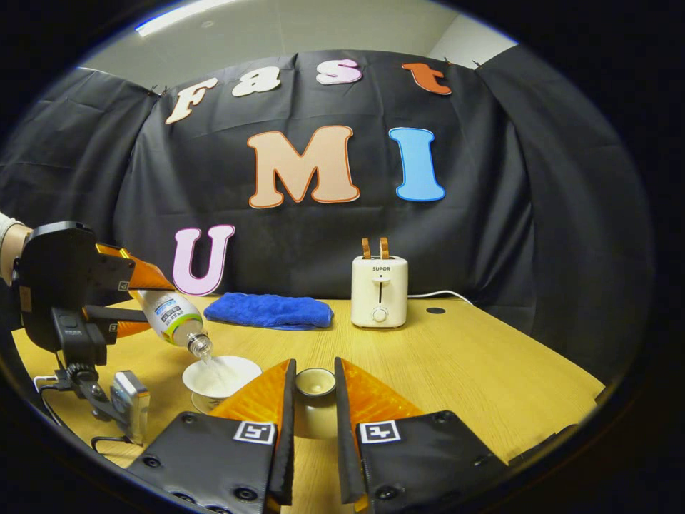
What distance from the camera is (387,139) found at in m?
0.695

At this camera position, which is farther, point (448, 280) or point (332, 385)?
point (448, 280)

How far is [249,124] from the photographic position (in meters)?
0.734

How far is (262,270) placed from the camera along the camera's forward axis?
0.810m

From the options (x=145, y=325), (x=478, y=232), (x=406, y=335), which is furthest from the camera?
(x=478, y=232)

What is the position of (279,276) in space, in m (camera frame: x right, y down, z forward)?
(-0.232, 0.082, 0.813)

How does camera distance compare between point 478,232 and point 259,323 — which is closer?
point 259,323

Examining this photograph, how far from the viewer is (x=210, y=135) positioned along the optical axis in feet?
2.443

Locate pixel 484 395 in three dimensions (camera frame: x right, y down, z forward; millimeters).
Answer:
(196, 199, 200)

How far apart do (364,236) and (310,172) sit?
313 mm

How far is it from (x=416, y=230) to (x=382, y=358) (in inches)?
19.49

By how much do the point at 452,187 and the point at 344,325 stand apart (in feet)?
1.937

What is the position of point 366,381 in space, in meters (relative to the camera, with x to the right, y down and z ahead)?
(0.015, 0.076, 0.106)

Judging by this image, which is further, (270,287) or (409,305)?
(270,287)

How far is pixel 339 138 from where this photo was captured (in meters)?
0.713

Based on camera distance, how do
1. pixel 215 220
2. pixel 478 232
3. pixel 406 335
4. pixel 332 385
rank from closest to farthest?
pixel 332 385, pixel 406 335, pixel 478 232, pixel 215 220

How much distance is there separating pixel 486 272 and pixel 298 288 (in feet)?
2.188

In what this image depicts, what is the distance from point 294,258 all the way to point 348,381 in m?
0.717

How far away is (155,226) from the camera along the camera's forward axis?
2.615 ft

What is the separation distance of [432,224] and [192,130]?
1.152 meters

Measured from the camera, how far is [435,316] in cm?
55.2

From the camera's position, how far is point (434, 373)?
0.925 feet

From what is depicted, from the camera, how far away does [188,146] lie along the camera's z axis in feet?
2.497
